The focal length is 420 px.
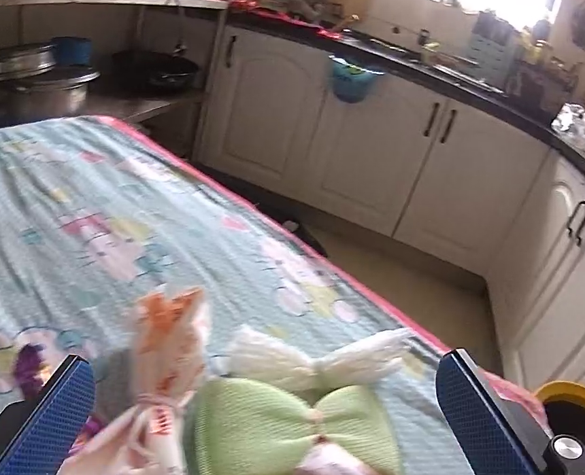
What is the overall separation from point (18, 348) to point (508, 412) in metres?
0.295

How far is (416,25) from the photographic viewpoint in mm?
1696

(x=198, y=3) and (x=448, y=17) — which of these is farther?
(x=448, y=17)

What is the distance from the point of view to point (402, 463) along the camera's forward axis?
10.57 inches

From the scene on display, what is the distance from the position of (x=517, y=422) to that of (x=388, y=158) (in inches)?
57.31

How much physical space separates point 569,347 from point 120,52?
65.06 inches

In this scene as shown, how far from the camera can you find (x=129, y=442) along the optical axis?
18.8cm

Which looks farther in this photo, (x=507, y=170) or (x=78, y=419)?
(x=507, y=170)

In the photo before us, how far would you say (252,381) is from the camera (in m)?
0.259

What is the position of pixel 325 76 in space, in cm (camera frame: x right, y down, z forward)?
(12.0, -55.9, 138.1)

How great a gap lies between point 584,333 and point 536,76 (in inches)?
50.39

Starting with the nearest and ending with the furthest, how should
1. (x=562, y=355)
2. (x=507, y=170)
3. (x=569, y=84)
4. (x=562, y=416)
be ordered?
(x=562, y=416) → (x=562, y=355) → (x=507, y=170) → (x=569, y=84)

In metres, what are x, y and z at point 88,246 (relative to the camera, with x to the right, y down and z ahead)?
(-0.187, 0.008, 0.355)

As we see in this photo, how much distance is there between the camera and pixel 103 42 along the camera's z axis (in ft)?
4.274

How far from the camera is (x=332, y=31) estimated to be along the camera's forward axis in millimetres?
1401

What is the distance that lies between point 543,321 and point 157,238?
1042 millimetres

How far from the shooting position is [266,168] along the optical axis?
1.611 meters

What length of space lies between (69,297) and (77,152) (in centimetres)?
28.0

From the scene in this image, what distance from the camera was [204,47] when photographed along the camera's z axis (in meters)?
1.425

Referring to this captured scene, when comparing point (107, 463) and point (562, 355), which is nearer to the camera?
point (107, 463)

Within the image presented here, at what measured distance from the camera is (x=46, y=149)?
47.7 cm

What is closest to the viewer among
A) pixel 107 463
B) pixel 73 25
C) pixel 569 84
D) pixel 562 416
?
pixel 107 463

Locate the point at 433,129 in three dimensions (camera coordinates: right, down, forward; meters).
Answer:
(0.493, -0.374, 1.369)
